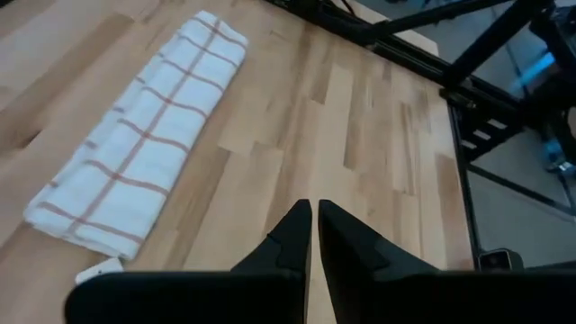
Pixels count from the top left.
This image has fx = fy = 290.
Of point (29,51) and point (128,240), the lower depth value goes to point (128,240).
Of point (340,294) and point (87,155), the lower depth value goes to point (340,294).
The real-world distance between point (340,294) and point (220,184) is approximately 30 cm.
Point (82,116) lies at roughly 34 cm from the camera.
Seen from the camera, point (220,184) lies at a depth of 36 cm.
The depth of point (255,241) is 34 cm.
